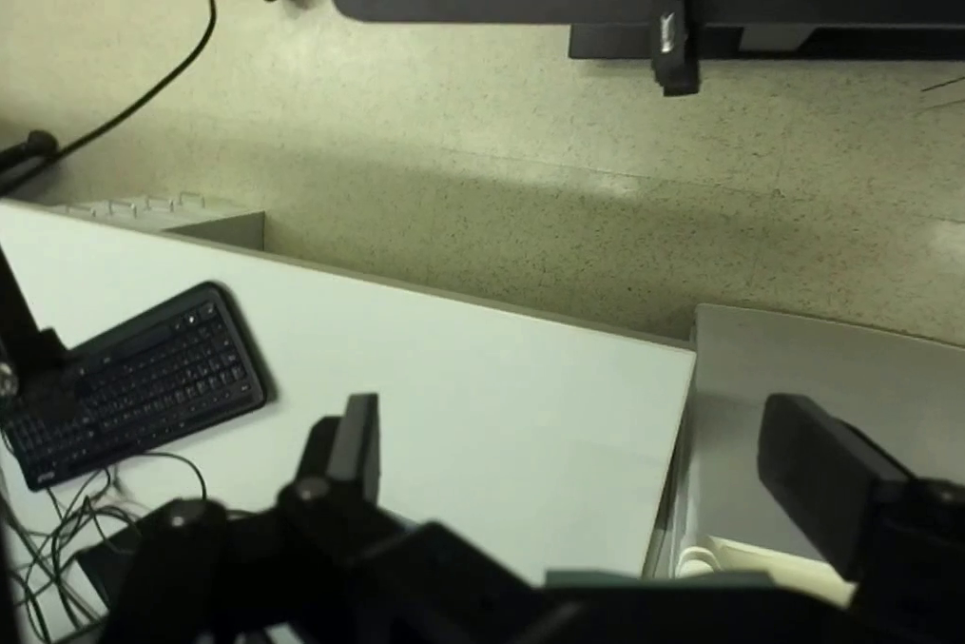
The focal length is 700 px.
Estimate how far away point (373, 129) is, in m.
1.570
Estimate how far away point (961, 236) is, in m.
1.184
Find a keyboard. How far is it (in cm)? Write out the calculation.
Position in the image: (144, 386)
Endpoints: (102, 333), (156, 447)
Span in the image = √((156 − 102)² + (447 − 333)²) = 126 px
True span ≈ 16.4 cm
Depth = focal length × true span ÷ span in the image = 700 × 16.4 ÷ 126 = 91.1 cm
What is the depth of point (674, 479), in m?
0.703
